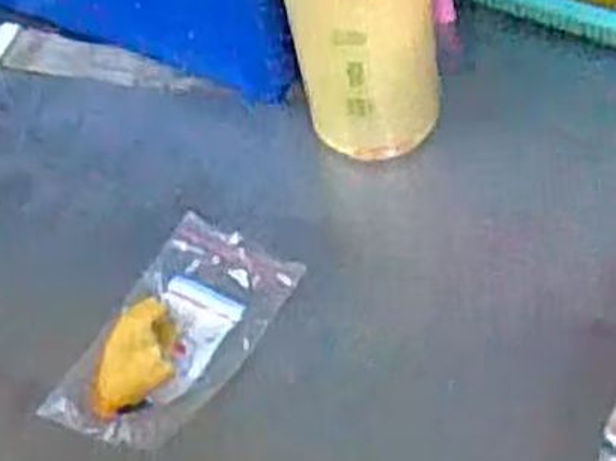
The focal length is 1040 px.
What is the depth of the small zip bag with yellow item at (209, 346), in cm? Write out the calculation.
Edges: (251, 241), (99, 441)
True size ≈ 16.1 cm
Size in pixels = √((251 − 99)² + (441 − 241)²) = 251 px
Depth = focal length × true size ÷ size in pixels = 1040 × 16.1 ÷ 251 = 66.7 cm
